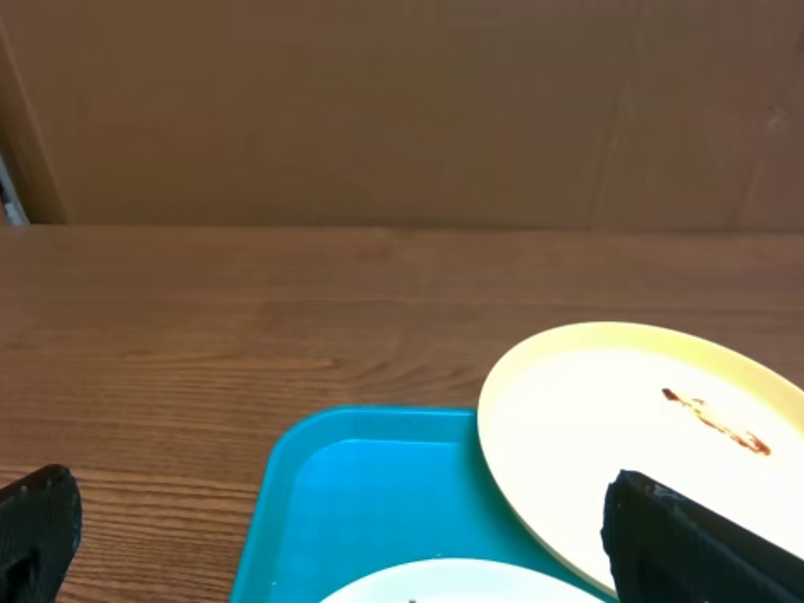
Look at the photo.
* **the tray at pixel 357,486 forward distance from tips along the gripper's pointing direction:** 14.8 cm
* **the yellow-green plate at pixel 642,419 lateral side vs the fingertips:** right
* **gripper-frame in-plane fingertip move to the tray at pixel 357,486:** 0.8 cm to the right and 14.5 cm down
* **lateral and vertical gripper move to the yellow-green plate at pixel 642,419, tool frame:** 17.1 cm to the right and 12.4 cm down
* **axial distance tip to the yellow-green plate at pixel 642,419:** 17.7 cm
